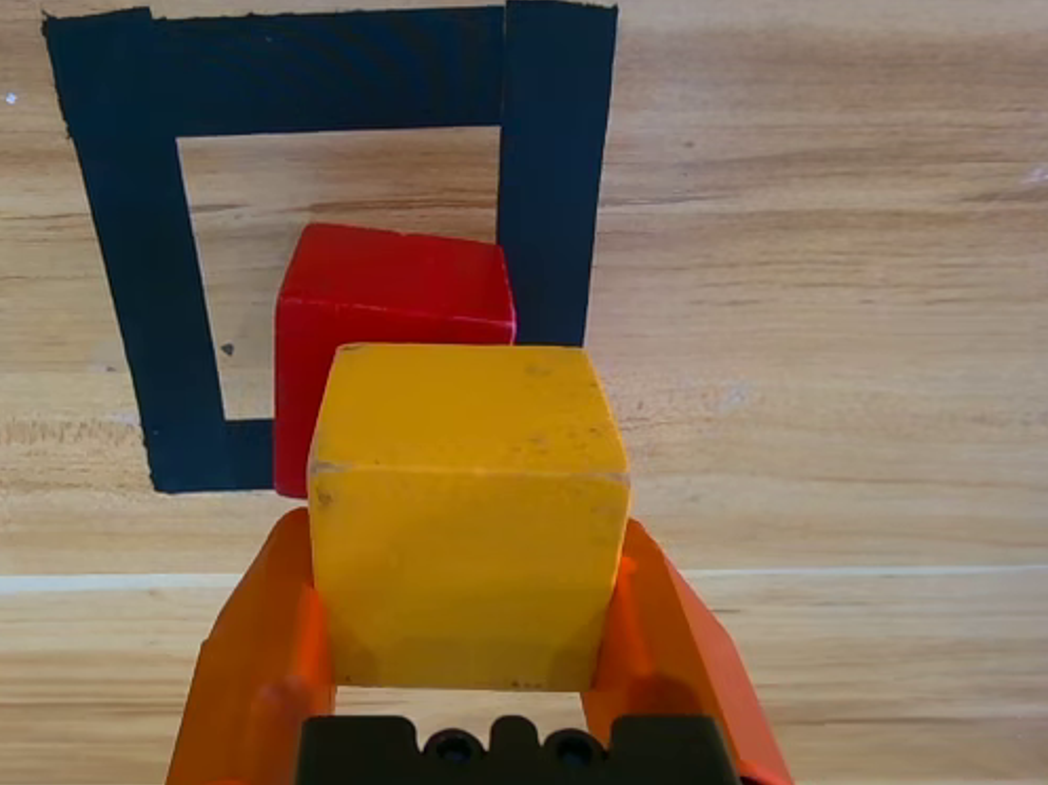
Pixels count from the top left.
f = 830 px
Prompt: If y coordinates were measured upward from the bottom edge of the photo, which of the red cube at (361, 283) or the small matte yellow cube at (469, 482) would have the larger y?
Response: the red cube

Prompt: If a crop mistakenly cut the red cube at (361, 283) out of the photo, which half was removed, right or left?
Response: left

